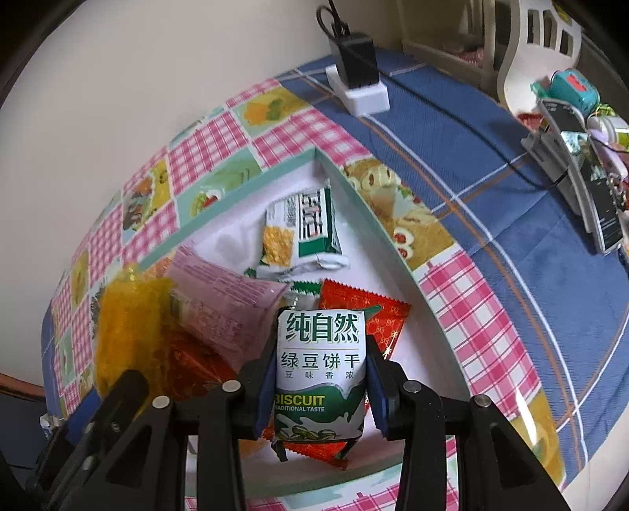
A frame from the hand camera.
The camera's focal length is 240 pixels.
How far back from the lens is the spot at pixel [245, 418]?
It's about 0.067 m away.
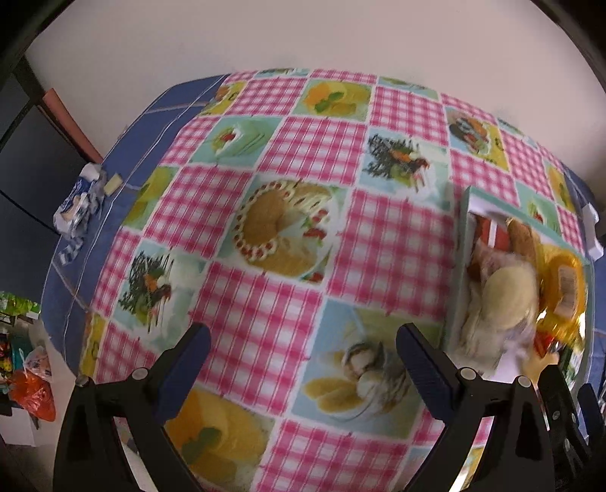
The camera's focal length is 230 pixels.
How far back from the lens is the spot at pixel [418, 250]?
It's about 0.217 m away.
